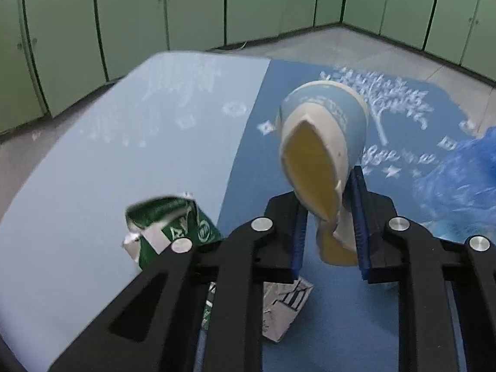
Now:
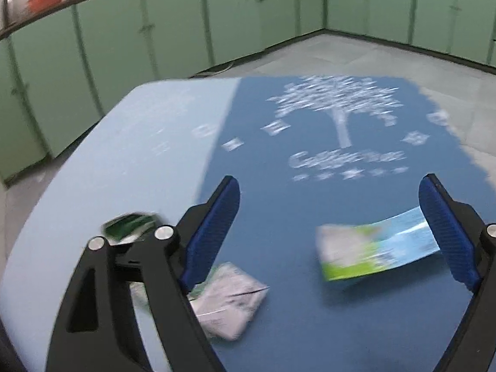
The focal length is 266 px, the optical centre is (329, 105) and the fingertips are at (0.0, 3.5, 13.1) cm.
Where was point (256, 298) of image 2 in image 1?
[301, 298]
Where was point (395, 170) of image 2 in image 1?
[429, 173]
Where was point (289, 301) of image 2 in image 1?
[331, 303]
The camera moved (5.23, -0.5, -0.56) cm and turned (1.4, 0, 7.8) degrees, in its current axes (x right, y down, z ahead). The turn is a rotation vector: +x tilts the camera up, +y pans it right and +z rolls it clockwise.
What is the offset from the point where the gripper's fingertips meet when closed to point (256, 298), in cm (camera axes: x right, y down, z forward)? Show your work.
Match in image 1: (301, 298)
Lens distortion: too large to triangulate
Estimated depth ≈ 14.3 cm
Right of the camera ≈ -5.1 cm
Down from the camera ≈ 13.4 cm
Offset = (right, down, depth) - fingertips = (-5.1, 13.4, 14.3) - (0.0, 3.5, 13.1) = (-5.1, 9.9, 1.2) cm
Is that point where the fingertips would close? no
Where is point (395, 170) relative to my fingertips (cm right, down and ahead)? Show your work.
Match in image 1: (429, 173)
Lens distortion: too large to triangulate
Estimated depth ≈ 28.5 cm
Right of the camera ≈ 7.3 cm
Down from the camera ≈ 7.3 cm
Offset = (right, down, depth) - fingertips = (7.3, 7.3, 28.5) - (0.0, 3.5, 13.1) = (7.3, 3.8, 15.4) cm
Is that point where the fingertips would close? no
